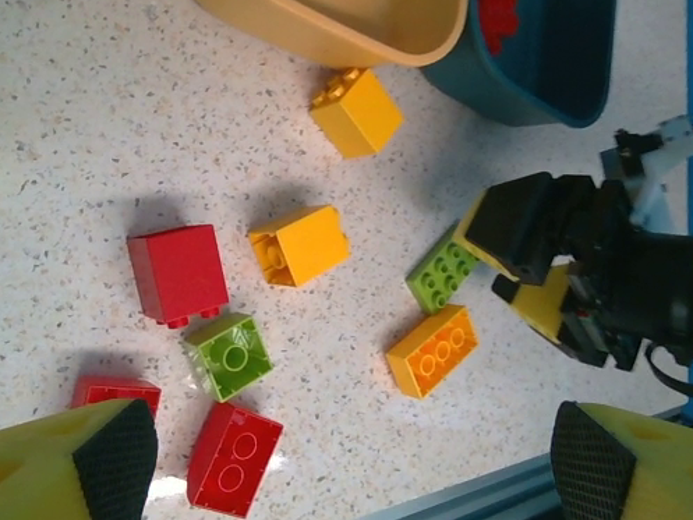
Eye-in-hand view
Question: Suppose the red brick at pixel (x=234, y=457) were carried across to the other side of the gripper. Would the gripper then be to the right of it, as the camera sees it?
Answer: no

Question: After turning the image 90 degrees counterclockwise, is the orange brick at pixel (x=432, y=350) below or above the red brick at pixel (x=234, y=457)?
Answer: above

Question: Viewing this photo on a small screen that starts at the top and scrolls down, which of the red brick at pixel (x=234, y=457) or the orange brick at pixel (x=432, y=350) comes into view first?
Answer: the orange brick

